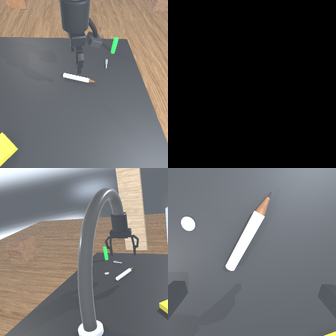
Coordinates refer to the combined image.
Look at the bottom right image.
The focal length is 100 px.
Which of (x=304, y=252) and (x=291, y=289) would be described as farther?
(x=291, y=289)

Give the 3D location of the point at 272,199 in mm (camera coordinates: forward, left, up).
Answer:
(163, -31, 82)

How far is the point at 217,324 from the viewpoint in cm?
26.1

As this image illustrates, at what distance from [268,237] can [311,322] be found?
0.241 m

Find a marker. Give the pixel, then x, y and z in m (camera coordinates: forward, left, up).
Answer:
(248, 234), at (0.162, 0.006, 0.027)

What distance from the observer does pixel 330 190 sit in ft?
0.530

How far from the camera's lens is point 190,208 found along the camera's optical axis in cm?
16.3

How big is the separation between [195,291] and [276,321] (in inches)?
8.12

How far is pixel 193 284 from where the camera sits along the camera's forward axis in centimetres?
21.6

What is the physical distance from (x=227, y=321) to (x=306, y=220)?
0.939ft

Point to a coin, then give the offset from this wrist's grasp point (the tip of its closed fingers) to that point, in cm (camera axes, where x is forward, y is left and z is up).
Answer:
(188, 223), offset (9.0, 11.0, 7.7)

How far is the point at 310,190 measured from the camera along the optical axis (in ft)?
0.527

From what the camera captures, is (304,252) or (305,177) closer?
(305,177)

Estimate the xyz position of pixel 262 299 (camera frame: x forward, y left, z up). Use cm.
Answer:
(23.3, -2.3, -10.6)

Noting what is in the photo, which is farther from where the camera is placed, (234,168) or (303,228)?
(303,228)

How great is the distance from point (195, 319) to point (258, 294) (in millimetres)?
179

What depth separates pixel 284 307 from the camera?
24.2 centimetres

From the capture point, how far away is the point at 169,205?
16.0cm

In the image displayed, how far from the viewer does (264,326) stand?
0.868 ft
